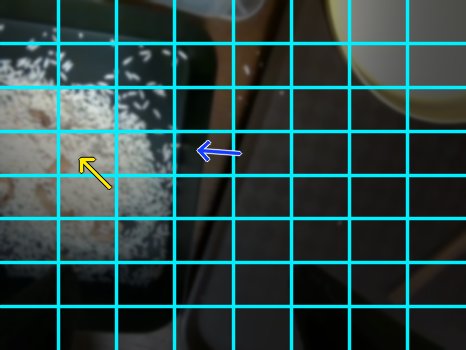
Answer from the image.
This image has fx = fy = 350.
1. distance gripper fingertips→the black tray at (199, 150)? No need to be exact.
5 in from the fingertips.
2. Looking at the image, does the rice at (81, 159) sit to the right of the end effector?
no
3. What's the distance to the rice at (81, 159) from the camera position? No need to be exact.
Around 9 in.
